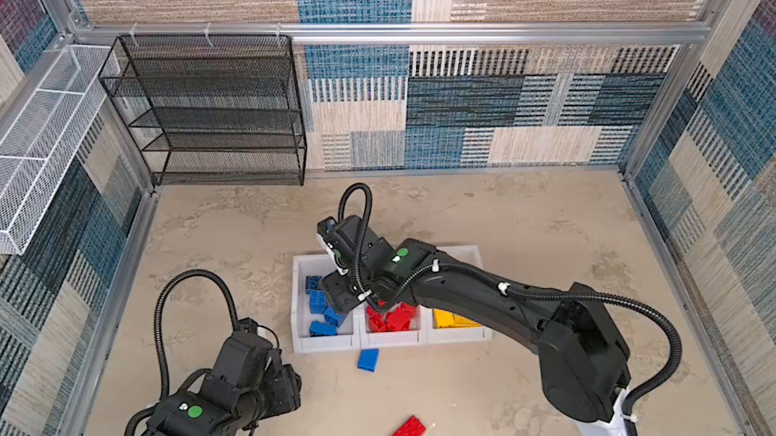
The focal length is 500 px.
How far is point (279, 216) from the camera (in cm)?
116.0
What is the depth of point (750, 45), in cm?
86.8
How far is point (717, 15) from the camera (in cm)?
92.9
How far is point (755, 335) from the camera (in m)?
0.877
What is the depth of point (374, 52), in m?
1.025
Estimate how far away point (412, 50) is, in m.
1.022
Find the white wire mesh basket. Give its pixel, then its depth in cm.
(2, 210), 92.8 cm
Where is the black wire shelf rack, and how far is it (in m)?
(202, 109), 1.114 m
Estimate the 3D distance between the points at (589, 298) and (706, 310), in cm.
65.1
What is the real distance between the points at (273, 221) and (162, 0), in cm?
48.8
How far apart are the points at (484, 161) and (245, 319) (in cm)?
74.9
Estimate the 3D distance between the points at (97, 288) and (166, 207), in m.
0.237
